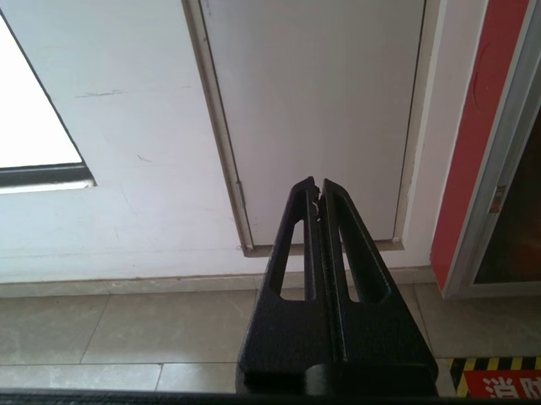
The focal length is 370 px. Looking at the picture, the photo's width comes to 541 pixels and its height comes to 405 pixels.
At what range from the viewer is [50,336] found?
4.342ft

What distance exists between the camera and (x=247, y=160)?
41.86 inches

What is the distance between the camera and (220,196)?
3.658 feet

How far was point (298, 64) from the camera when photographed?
88.0cm

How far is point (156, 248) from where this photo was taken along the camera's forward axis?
128.5 centimetres

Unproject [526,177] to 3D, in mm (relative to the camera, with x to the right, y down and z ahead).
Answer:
(576, -57, 798)

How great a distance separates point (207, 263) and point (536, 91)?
106.5 centimetres

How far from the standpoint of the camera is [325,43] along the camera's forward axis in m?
0.844

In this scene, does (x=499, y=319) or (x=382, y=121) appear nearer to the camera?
(x=382, y=121)

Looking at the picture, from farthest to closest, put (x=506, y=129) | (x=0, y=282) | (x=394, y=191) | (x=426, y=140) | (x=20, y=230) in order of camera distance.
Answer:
(x=0, y=282)
(x=20, y=230)
(x=394, y=191)
(x=426, y=140)
(x=506, y=129)

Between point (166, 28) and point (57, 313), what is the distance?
114.1 cm

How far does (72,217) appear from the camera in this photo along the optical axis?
1214 mm

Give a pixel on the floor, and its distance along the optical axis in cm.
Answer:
[92, 332], 130.9 cm

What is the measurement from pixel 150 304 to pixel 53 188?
52.5 cm

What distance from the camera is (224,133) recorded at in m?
1.012

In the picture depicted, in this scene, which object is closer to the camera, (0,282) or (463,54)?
(463,54)

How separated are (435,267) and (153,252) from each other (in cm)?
95.1

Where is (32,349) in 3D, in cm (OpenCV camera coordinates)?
(-82.5, 51.2, 129.4)
